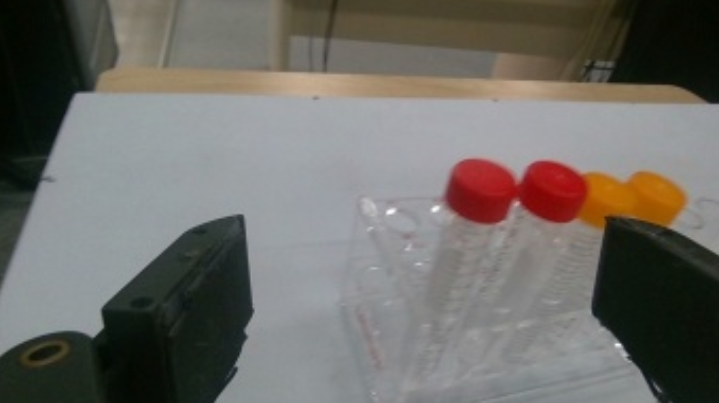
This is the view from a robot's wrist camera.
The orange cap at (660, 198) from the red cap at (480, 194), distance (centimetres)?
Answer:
About 7 cm.
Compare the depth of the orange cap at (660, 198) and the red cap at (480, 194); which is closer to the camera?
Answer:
Should be the red cap.
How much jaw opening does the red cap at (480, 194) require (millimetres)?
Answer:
20 mm or so.
